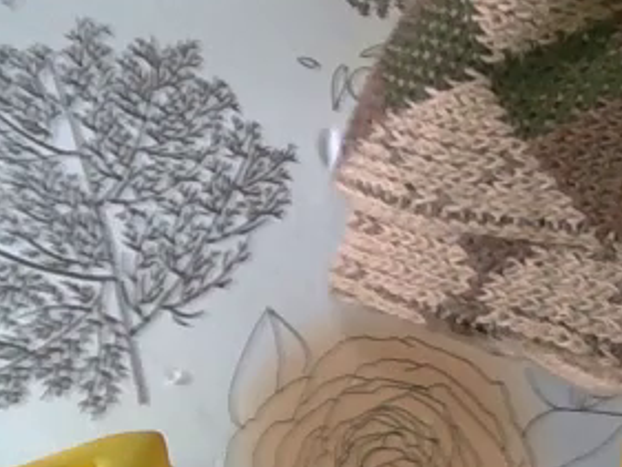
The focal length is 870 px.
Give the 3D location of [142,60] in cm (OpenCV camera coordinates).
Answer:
(-2.6, -2.7, 13.6)

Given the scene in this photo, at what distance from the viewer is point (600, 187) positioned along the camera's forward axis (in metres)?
0.092

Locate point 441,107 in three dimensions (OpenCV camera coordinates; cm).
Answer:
(1.4, -1.4, 9.4)

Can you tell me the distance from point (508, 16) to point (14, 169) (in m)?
0.080

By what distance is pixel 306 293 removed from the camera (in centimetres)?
12.5

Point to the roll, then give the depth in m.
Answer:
(603,125), 0.091 m

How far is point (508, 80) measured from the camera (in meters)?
0.091

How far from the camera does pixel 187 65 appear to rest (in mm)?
136

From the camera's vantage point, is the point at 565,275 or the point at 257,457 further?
the point at 257,457

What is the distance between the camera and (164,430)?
4.82 inches

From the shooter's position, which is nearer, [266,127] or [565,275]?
[565,275]

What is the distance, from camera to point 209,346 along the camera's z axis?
125 millimetres

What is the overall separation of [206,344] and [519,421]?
0.146ft

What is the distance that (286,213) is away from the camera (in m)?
0.129

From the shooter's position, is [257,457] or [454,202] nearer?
[454,202]

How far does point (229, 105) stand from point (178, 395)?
4.3 centimetres

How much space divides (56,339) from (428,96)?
6.5 cm

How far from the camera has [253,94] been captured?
13.4 cm
